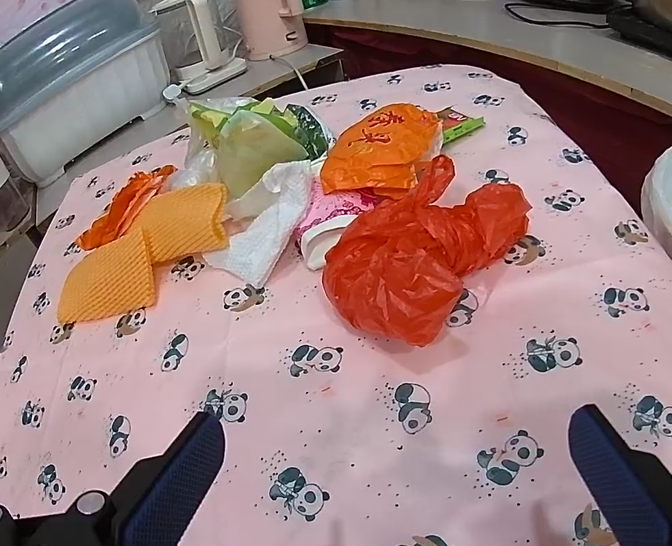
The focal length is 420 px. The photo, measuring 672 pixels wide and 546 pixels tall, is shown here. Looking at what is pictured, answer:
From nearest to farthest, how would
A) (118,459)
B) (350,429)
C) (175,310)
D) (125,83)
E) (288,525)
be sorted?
1. (288,525)
2. (350,429)
3. (118,459)
4. (175,310)
5. (125,83)

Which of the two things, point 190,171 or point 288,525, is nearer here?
point 288,525

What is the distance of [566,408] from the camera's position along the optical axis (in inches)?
8.26

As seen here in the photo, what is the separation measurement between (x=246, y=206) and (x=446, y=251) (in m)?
0.175

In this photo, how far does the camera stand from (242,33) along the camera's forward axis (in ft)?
2.802

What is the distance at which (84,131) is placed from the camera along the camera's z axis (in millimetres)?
699

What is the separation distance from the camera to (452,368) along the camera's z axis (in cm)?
24.9

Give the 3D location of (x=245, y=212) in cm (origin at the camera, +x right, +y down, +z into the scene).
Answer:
(-7.8, -5.1, 35.1)

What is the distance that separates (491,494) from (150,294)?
0.307 m

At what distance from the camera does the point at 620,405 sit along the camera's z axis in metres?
0.199

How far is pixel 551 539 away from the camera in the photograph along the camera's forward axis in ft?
0.541

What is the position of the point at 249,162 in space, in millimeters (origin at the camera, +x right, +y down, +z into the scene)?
(-73, -91, 334)

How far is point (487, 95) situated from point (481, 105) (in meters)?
0.026

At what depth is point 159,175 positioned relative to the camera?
0.411m

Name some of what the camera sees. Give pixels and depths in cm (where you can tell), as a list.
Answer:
- green snack wrapper [462,127]: 40.6 cm
- crumpled red plastic bag [414,261]: 21.9 cm
- orange plastic bag [383,151]: 32.1 cm
- white paper towel [263,240]: 33.4 cm
- table [366,501]: 20.8 cm
- small white cup [321,247]

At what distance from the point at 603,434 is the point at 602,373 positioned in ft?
0.552

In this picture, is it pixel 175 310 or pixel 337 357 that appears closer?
pixel 337 357

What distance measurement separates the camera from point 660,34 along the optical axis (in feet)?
1.478
